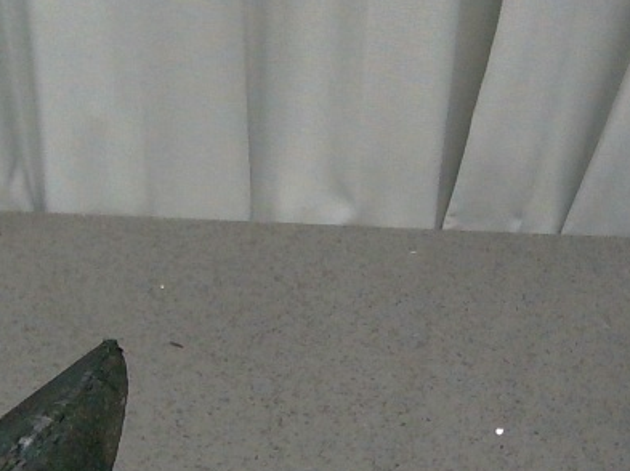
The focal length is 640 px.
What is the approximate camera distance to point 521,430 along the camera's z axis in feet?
1.44

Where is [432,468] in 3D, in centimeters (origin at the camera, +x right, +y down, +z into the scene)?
(7.6, 15.1, 40.9)

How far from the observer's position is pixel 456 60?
0.57 metres

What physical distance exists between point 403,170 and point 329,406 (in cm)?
26.2

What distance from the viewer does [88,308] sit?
0.53 metres

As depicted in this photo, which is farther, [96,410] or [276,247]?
[276,247]

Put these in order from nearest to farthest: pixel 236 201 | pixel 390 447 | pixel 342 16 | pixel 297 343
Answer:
pixel 390 447 → pixel 297 343 → pixel 342 16 → pixel 236 201

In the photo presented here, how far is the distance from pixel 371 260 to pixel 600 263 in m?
0.23

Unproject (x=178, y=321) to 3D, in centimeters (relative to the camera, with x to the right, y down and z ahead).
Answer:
(-11.0, 7.0, 51.9)

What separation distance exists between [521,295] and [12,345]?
0.43 metres

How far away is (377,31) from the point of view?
0.55m

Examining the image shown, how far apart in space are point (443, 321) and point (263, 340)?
0.15 meters

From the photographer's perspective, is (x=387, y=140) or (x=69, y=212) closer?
(x=387, y=140)

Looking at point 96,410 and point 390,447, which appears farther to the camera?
point 390,447

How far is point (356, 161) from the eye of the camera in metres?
0.62

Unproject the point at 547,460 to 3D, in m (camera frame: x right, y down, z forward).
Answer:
(0.155, 0.150, 0.418)

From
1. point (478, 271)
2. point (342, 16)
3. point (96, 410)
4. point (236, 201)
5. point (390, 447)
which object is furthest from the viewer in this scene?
point (236, 201)

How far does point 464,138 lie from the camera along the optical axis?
615 millimetres

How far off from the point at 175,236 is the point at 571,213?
0.40 meters

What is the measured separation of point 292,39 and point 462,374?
1.049 feet

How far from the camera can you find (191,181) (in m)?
0.64

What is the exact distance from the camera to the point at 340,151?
0.62 meters

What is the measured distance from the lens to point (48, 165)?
63.6 centimetres
